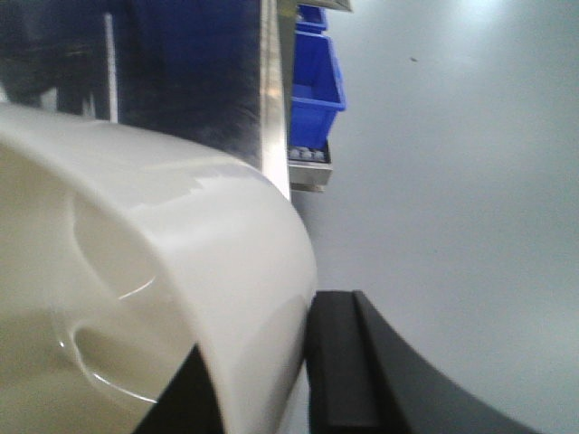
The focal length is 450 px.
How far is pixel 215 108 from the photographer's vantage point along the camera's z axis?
0.47m

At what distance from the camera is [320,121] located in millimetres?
1180

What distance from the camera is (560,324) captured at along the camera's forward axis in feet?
3.83

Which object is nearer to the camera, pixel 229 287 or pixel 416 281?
pixel 229 287

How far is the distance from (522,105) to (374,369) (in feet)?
6.21

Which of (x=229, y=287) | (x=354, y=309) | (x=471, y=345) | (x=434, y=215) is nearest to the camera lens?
(x=229, y=287)

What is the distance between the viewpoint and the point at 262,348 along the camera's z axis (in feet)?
0.28

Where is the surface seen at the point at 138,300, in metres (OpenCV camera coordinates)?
(-0.057, 0.036, 0.171)

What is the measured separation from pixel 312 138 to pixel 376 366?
1.16 m

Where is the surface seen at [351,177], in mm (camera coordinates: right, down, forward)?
(197, -89, 1463)

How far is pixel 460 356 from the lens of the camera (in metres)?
1.10

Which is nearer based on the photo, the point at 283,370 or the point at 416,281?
the point at 283,370

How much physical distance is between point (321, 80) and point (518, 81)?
3.054 ft

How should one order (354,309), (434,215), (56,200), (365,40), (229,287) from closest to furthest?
(229,287), (354,309), (56,200), (434,215), (365,40)

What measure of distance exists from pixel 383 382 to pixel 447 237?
1.32 metres

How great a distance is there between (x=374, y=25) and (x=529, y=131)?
85.5 cm

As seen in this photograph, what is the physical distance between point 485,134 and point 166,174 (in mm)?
1701

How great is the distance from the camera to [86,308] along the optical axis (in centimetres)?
17.4

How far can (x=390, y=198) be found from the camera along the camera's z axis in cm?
140.9

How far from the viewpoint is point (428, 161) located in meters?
1.52

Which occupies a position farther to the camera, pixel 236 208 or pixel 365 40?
pixel 365 40

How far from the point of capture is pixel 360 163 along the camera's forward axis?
150.7 centimetres

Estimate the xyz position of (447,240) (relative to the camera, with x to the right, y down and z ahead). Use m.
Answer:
(0.451, 0.104, 1.311)
